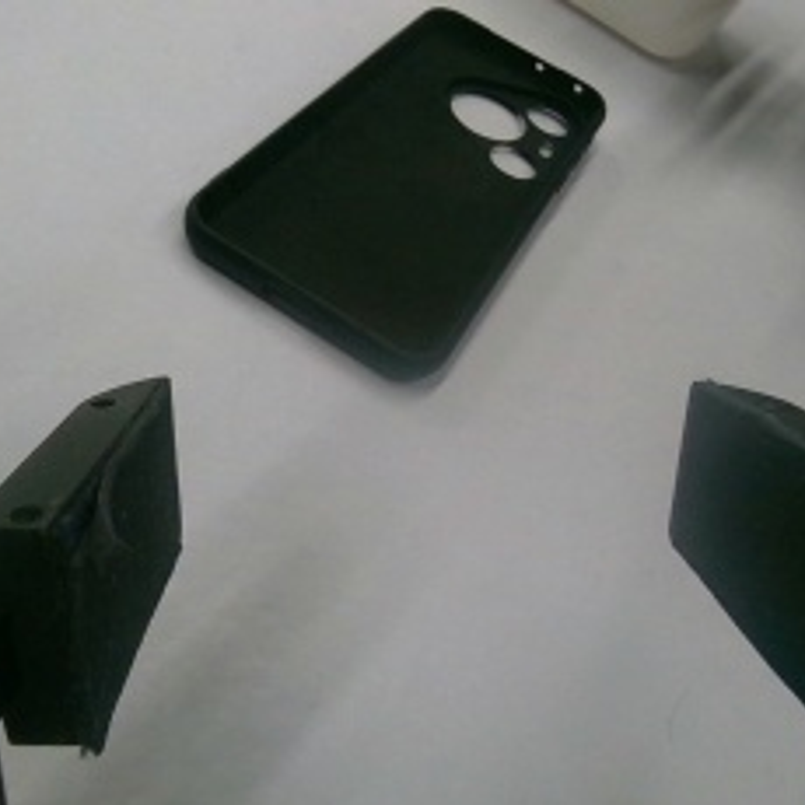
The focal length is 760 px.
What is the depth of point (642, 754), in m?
0.162
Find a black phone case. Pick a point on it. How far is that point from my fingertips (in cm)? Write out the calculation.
Where the fingertips would meet: pixel (417, 433), depth: about 11.2 cm
Black phone case: pixel (369, 218), depth: about 22.4 cm
Forward = object depth - fingertip depth = 22.4 - 11.2 = 11.2 cm
Right of the fingertips: about -0.4 cm
Down from the fingertips: about -6.1 cm
Distance = sqrt(forward^2 + right^2 + down^2) = sqrt(11.2^2 + (-0.4)^2 + (-6.1)^2) = 12.8 cm
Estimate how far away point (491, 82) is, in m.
0.285
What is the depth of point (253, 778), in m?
0.137
